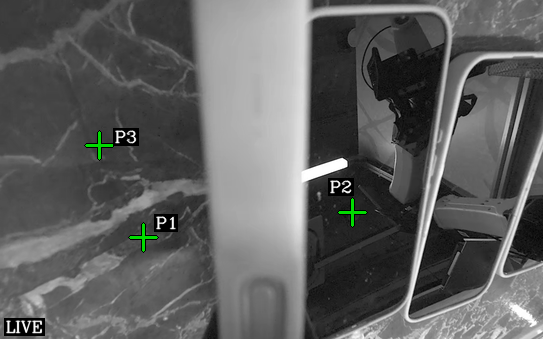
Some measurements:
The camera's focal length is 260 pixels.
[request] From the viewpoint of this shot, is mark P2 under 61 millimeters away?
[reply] No.
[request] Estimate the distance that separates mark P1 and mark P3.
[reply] Approximately 37 millimeters.
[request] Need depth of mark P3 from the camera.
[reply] Approximately 85 millimeters.
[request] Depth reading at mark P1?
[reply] Approximately 103 millimeters.
